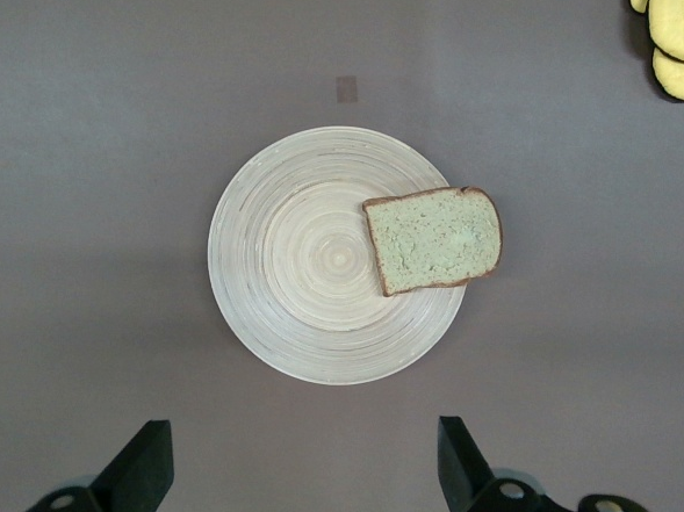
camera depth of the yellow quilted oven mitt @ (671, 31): 48.3 cm
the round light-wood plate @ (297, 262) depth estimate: 54.4 cm
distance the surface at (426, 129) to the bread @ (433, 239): 13.4 cm
